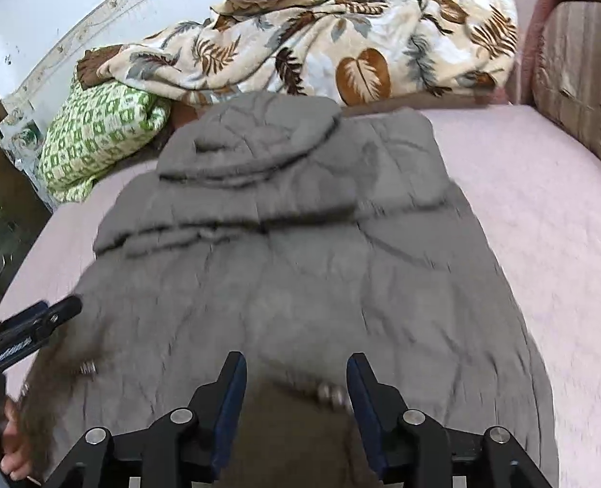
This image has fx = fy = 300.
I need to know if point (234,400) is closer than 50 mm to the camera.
no
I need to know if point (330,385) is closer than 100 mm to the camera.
no
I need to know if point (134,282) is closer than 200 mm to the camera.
no
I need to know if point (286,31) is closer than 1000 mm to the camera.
yes
